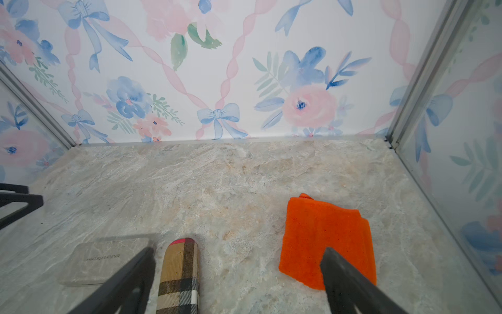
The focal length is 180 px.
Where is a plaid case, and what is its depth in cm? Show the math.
Position in the image: (178, 288)
Opposite edges: (160, 275), (198, 275)
Size in pixels = 198 - 160 = 38 px
Actual size: about 6.1 cm
Depth = focal length * actual size / size in pixels = 180 * 6.1 / 38 = 28.9 cm
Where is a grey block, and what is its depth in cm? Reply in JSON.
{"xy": [96, 259], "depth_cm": 33.4}
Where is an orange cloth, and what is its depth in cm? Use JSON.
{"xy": [321, 225], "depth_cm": 29.2}
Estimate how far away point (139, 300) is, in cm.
7.9
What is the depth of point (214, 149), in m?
0.56
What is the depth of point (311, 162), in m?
0.46
